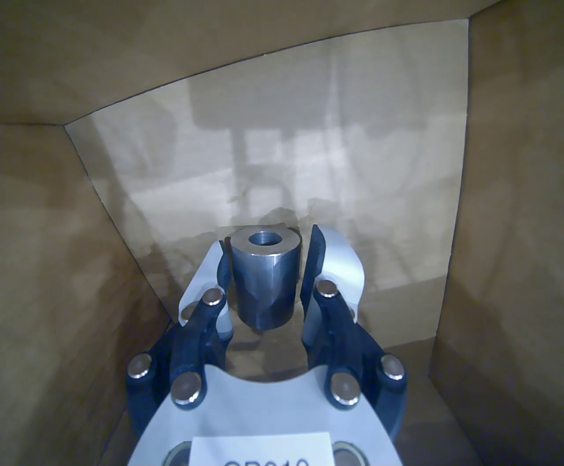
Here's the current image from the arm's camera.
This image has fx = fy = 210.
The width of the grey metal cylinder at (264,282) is 3 centimetres.
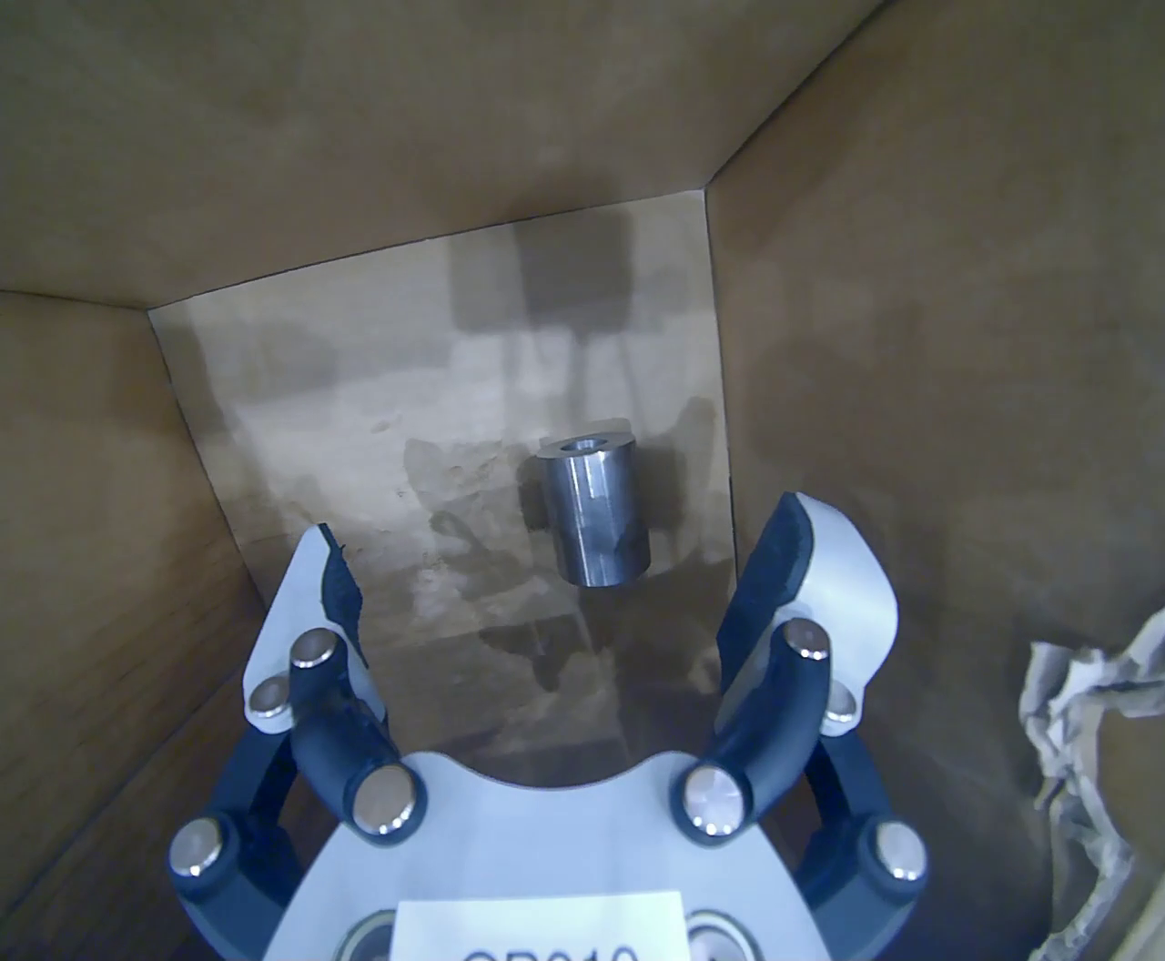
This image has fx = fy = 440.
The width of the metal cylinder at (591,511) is 3 centimetres.
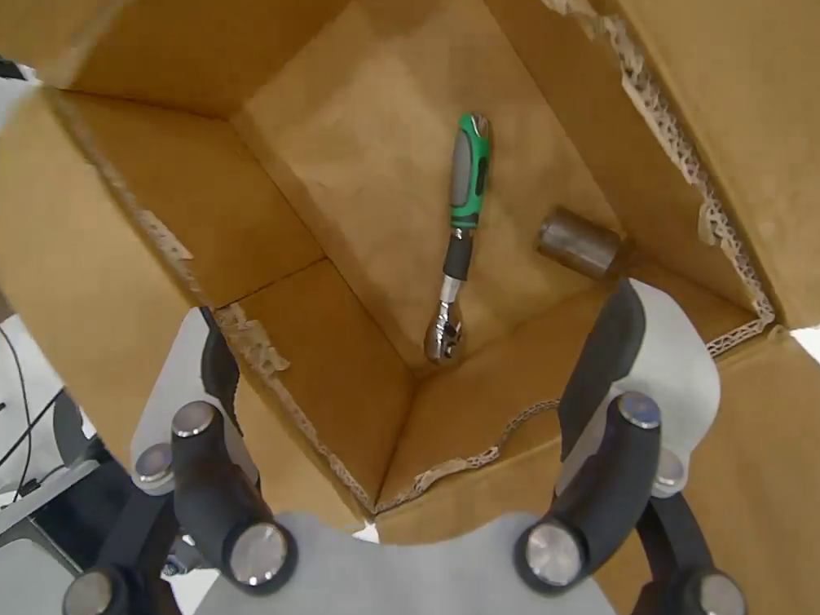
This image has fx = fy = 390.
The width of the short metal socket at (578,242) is 4 centimetres.
